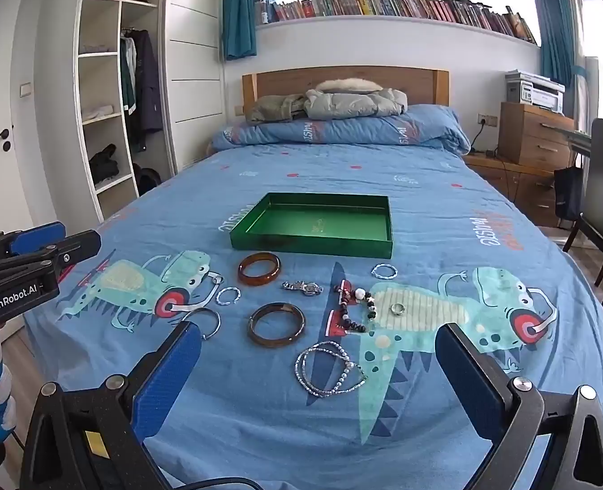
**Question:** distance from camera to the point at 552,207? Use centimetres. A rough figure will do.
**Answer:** Approximately 136 centimetres.

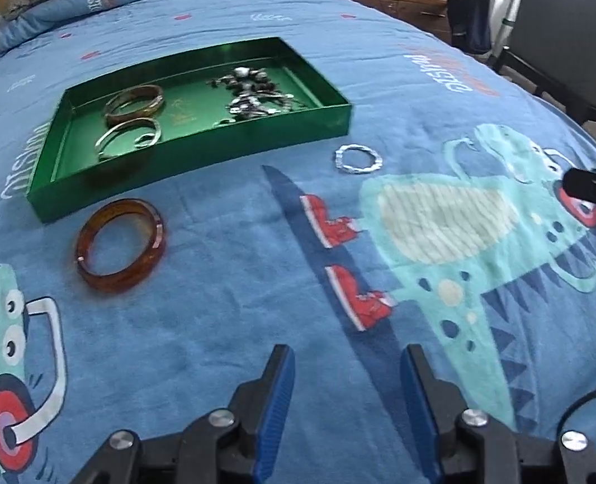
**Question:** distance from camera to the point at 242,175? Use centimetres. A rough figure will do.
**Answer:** Approximately 27 centimetres.

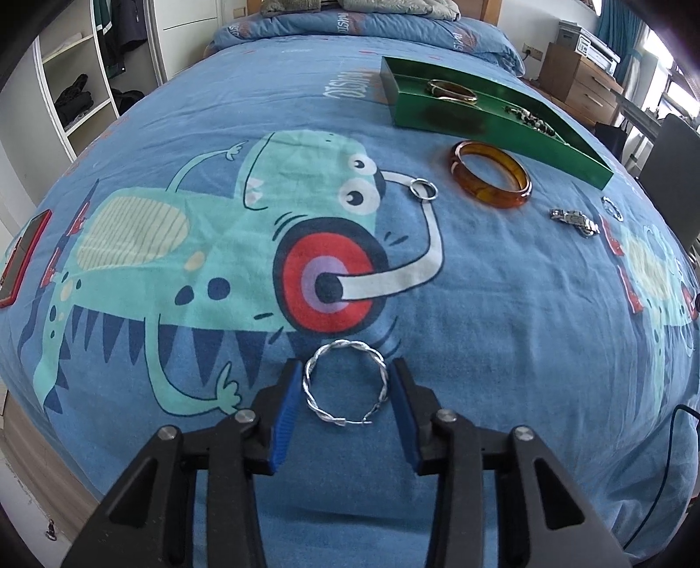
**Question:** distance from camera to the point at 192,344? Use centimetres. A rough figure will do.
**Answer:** Approximately 12 centimetres.

